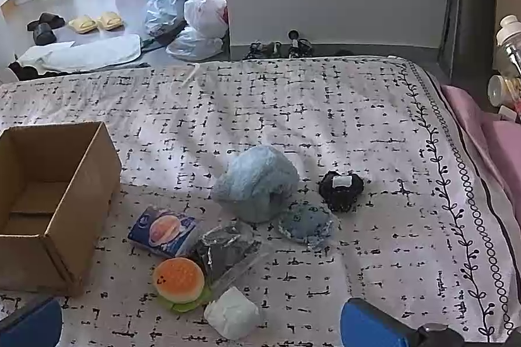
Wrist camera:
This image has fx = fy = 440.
- In a photo editor, should I drag the fluffy light blue toy near (260, 179) left or right to bring it horizontally closer to the squishy burger toy near (180, 280)?
A. right
B. left
- B
- In a mirror-image copy of this photo, is the fluffy light blue toy near (260, 179) to the left or right of the squishy burger toy near (180, 280)?
A. right
B. left
- B
